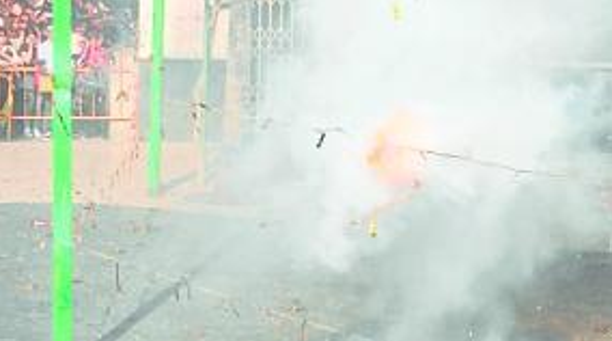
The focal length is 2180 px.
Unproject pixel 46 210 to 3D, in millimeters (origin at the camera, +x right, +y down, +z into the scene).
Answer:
(-2772, 427, 23237)

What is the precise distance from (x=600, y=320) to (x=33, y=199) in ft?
26.0

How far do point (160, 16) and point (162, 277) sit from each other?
5606mm

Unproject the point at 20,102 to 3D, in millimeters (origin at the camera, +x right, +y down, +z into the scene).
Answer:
(-3795, -900, 28877)

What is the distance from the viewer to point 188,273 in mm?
19893

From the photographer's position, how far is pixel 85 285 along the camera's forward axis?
1927 centimetres

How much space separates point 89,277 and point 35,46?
1030 cm

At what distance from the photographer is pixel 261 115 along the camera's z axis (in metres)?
24.5

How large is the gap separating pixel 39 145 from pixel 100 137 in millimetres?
980

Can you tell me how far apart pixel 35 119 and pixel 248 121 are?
15.1 ft

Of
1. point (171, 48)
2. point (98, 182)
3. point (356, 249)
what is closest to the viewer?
point (356, 249)

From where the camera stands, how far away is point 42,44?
29.5 metres

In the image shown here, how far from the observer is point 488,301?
1843 cm

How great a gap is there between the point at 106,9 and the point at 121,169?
34.7 ft

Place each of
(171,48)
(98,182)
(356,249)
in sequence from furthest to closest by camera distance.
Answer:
(171,48) → (98,182) → (356,249)

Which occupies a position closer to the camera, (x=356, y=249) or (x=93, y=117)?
(x=356, y=249)

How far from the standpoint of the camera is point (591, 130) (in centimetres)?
2225

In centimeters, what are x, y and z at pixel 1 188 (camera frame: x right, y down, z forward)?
(-345, 21, 2460)

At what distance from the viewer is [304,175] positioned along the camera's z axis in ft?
70.9

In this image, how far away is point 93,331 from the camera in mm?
17410

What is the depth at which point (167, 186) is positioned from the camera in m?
25.1
